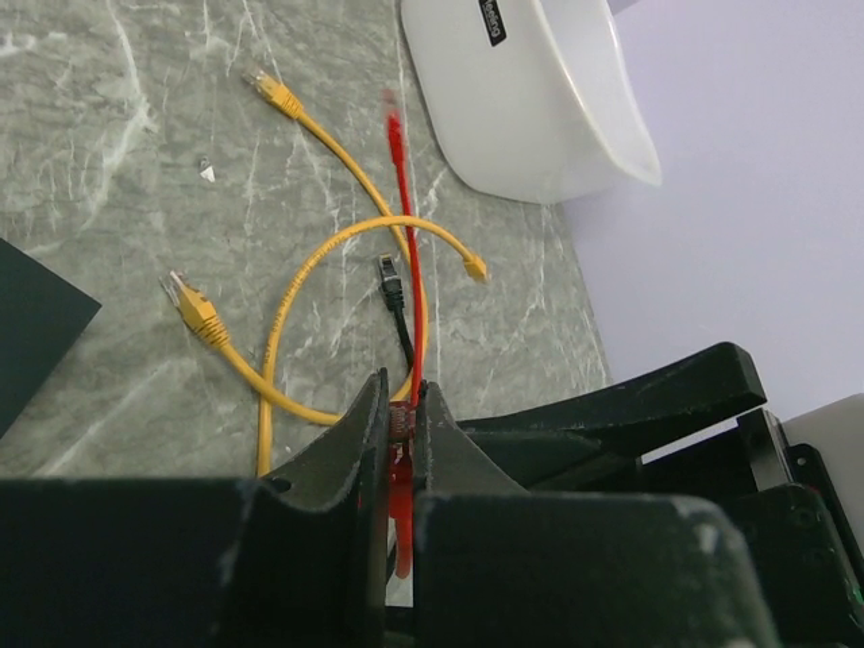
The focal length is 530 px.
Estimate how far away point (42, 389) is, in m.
0.205
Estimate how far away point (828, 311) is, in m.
0.643
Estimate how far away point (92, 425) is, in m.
0.216
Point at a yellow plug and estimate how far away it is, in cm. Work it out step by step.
Location: (199, 313)
Edges: (163, 278), (227, 342)
Apparent span = sqrt((227 - 163)^2 + (342 - 278)^2) = 91 px
True span ≈ 4.5 cm
Distance from the camera = focal length * true span / apparent span = 530 * 4.5 / 91 = 26.2 cm
